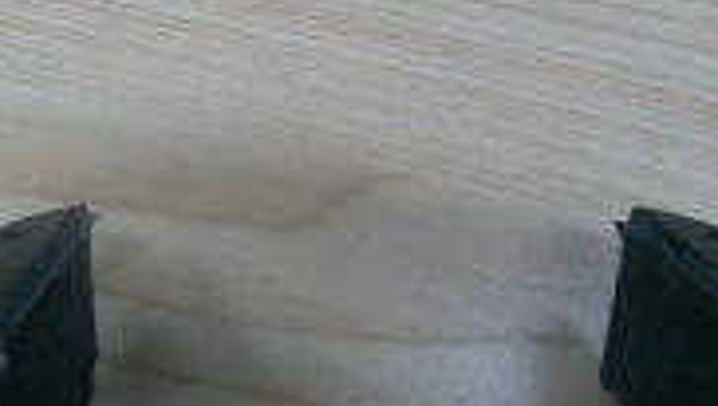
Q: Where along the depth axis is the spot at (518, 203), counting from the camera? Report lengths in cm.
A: 12.4cm
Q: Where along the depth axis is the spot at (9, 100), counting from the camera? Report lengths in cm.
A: 12.7cm
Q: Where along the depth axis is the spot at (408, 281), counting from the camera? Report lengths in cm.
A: 11.6cm
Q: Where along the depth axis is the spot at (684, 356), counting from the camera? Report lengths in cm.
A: 8.3cm
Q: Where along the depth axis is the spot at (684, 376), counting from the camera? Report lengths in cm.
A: 8.3cm
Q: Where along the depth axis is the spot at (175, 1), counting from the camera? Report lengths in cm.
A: 14.0cm
